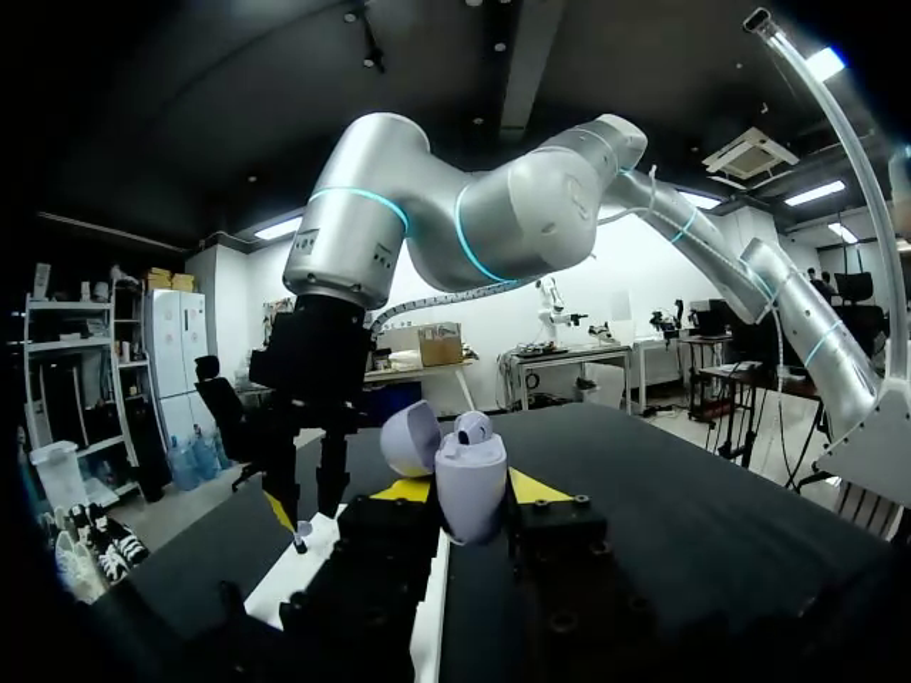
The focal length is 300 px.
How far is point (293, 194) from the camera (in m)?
2.623
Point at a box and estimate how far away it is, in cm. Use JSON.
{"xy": [441, 337], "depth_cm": 243.9}
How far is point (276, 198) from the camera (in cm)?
259.8
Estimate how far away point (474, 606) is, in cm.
15.9
